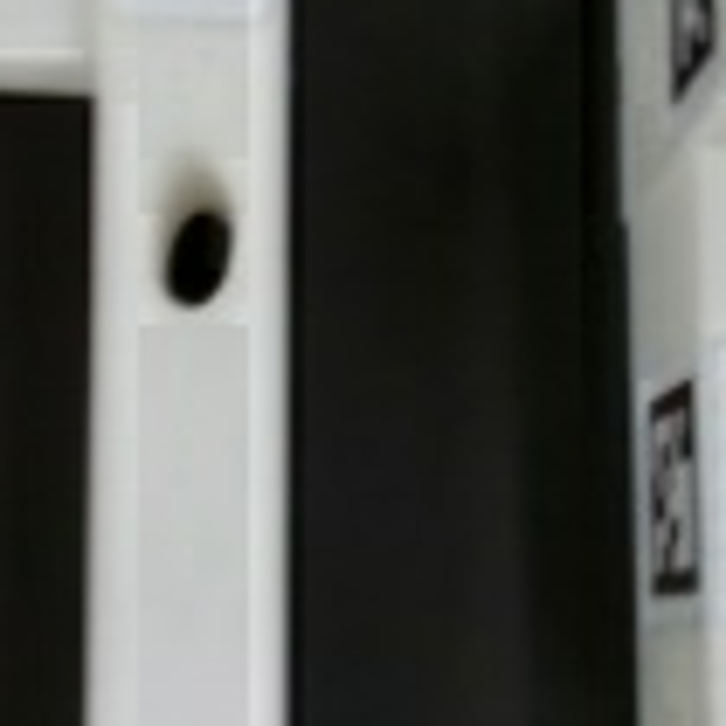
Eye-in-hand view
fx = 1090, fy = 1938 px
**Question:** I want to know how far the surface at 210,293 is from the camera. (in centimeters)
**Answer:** About 19.7 cm.

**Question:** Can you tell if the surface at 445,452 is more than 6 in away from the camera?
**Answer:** yes

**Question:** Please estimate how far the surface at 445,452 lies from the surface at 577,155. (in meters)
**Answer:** About 0.041 m, straight-line.

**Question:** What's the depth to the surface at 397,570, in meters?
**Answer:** Roughly 0.203 m.

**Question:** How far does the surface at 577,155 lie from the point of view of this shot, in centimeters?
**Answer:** The depth is 21.1 cm.

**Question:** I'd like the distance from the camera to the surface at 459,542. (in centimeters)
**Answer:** 20.4 cm, roughly.

